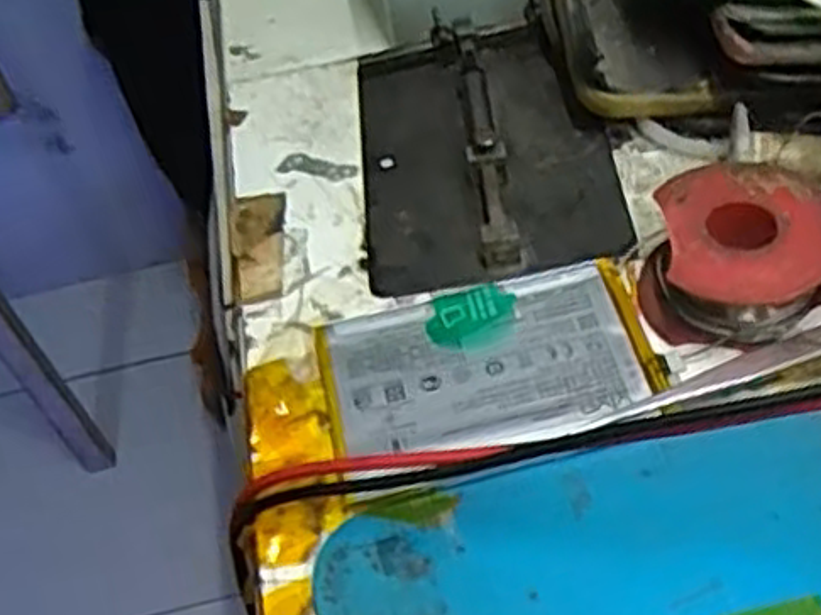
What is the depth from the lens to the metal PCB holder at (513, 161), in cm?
34.0
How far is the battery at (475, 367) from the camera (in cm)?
28.6
